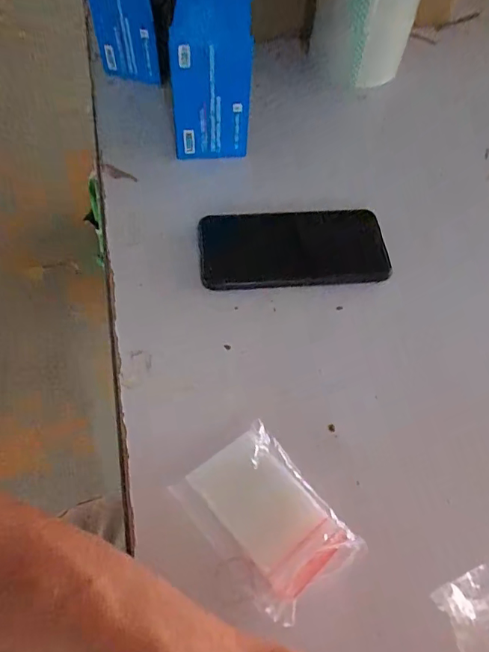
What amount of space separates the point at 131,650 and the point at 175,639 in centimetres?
2.0

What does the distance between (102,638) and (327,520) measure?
141 millimetres

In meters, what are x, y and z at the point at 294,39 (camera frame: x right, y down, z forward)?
(0.059, -0.339, 0.590)

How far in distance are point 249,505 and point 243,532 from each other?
0.02m

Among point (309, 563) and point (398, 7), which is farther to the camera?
point (398, 7)

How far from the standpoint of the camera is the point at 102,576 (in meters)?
0.25

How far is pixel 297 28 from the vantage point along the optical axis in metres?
0.58

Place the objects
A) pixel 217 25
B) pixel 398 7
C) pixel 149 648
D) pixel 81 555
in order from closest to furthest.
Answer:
pixel 149 648 → pixel 81 555 → pixel 217 25 → pixel 398 7

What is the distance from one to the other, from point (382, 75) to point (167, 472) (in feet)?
1.79

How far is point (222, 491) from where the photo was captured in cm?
32.0

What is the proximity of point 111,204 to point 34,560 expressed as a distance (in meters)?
0.37

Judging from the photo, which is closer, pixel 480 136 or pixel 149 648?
pixel 149 648

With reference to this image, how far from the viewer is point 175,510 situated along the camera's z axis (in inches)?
12.43

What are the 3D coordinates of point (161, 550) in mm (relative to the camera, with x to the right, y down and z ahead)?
(-51, 138, 307)

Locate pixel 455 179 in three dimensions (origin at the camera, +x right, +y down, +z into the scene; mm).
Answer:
(226, -156, 533)

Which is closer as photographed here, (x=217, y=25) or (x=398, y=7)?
(x=217, y=25)

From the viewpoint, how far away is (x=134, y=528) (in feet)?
1.03

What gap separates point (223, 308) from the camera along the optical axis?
0.41m

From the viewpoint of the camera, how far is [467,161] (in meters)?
0.53

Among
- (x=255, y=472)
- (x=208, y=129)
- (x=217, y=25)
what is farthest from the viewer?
(x=208, y=129)

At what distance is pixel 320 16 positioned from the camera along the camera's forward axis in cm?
57.9

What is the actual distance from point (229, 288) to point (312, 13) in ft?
1.28

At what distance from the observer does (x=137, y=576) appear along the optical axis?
0.27 meters
